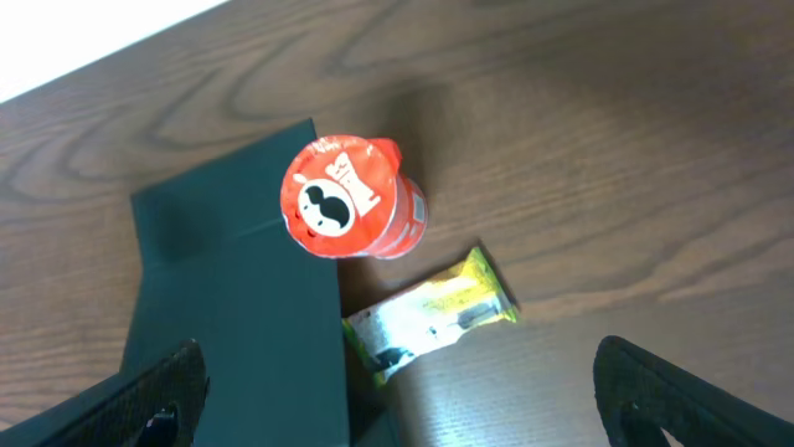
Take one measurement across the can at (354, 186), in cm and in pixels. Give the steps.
True size ≈ 6.7 cm
Edge pixels: (354, 137), (354, 256)
Apparent size = 256 - 137 = 119 px
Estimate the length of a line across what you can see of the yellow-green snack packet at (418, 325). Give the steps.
True size ≈ 11.5 cm
Edge pixels: (361, 357), (499, 282)
Apparent size = sqrt((499 - 361)^2 + (357 - 282)^2) = 157 px
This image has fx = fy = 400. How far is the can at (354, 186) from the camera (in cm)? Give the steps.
Distance from the camera = focal length * true size / apparent size = 400 * 6.7 / 119 = 22.5 cm
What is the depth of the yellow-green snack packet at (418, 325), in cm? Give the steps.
Distance from the camera = focal length * true size / apparent size = 400 * 11.5 / 157 = 29.3 cm
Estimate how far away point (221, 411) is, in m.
0.271
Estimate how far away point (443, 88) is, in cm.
32.0
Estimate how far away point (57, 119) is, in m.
0.426
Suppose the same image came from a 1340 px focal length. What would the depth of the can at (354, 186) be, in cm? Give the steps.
Distance from the camera = focal length * true size / apparent size = 1340 * 6.7 / 119 = 75.4 cm
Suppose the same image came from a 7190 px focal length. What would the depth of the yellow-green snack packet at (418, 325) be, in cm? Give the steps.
Distance from the camera = focal length * true size / apparent size = 7190 * 11.5 / 157 = 526.7 cm
